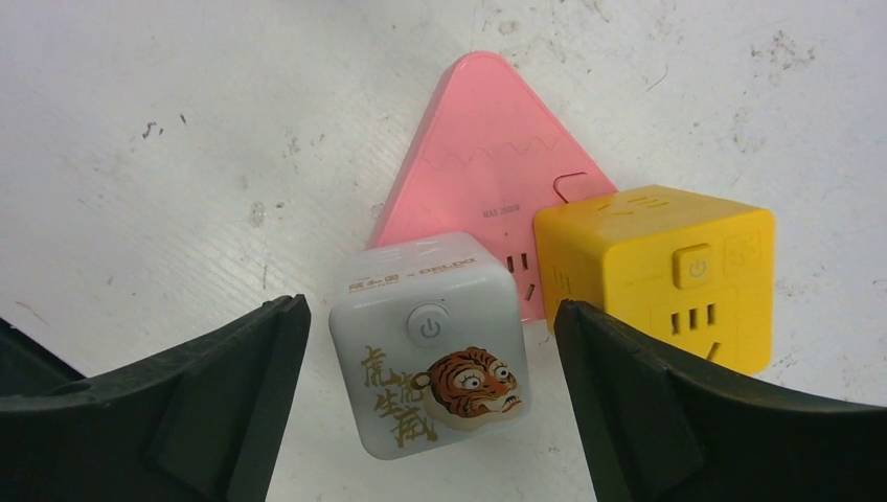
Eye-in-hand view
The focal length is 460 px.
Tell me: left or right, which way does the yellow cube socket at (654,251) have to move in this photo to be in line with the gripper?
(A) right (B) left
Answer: B
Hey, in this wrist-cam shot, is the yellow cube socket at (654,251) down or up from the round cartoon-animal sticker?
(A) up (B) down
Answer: A
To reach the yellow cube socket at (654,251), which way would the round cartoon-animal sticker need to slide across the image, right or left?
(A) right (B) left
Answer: A
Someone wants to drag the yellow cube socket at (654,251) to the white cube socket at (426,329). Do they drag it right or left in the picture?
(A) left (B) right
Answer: A
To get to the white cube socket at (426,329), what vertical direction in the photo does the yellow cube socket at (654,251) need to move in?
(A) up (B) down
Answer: B
